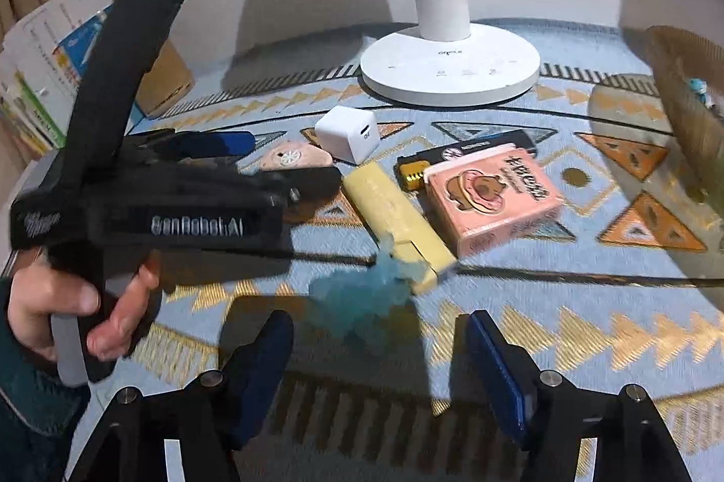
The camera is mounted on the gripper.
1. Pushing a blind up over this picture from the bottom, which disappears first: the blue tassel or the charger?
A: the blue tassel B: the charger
A
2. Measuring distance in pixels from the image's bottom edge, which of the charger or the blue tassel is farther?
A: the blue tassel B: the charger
B
